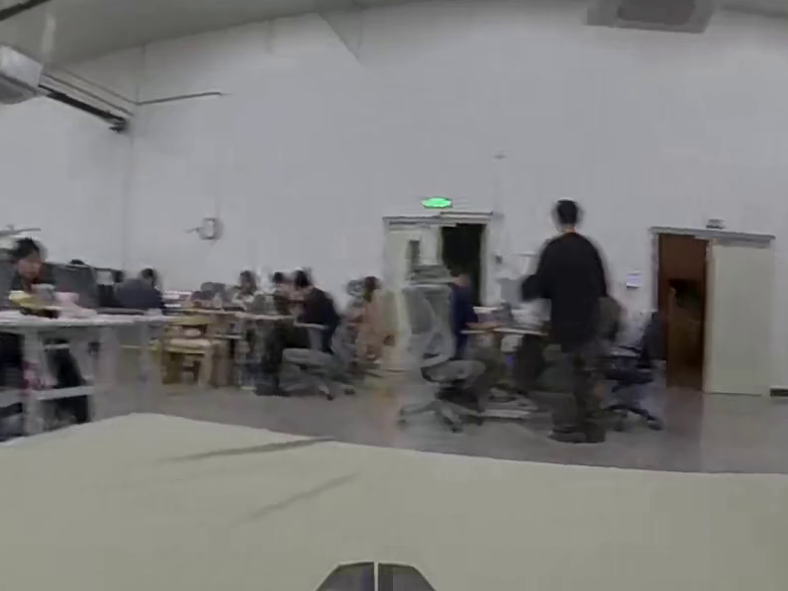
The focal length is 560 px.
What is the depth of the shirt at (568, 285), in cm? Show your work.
Physical span: about 68.2 cm
Endpoints: (544, 246), (598, 331)
Span in the image = sqrt((598 - 544)^2 + (331 - 246)^2) = 101 px
Distance = focal length * physical span / span in the image = 560 * 68.2 / 101 = 378.1 cm
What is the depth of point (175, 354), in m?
5.589
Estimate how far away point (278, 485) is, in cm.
105.6
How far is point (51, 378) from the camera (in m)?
1.757
